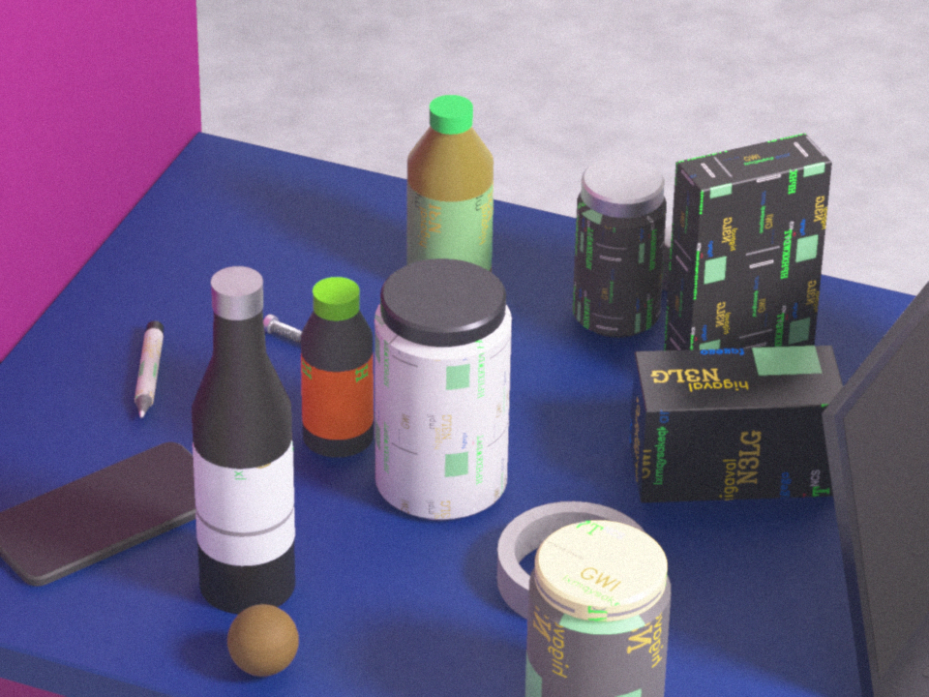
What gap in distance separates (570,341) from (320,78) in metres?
1.607

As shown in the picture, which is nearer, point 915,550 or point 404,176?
point 915,550

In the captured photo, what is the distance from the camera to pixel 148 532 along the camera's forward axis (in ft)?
6.665

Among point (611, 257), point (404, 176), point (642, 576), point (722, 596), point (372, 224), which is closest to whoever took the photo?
point (642, 576)

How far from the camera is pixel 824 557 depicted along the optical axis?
203.2cm

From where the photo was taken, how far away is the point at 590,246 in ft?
7.136

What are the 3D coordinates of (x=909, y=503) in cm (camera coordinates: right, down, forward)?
(26.5, 9.3, 191.4)

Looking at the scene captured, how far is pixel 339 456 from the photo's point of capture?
2106mm

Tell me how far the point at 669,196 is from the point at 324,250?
132.7cm

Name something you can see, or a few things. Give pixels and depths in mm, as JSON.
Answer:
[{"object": "box", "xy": [732, 423], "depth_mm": 2038}, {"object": "jar", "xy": [441, 388], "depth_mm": 1986}]

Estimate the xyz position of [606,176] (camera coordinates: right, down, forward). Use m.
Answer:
(0.096, -0.116, 2.170)

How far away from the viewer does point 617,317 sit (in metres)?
2.200

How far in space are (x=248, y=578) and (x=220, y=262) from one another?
15.02 inches

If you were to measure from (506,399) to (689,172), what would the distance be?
19.3 centimetres

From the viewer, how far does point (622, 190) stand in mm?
2157

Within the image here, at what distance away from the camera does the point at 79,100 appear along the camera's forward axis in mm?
2216

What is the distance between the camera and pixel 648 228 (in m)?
2.163

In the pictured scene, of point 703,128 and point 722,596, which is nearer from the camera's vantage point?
point 722,596
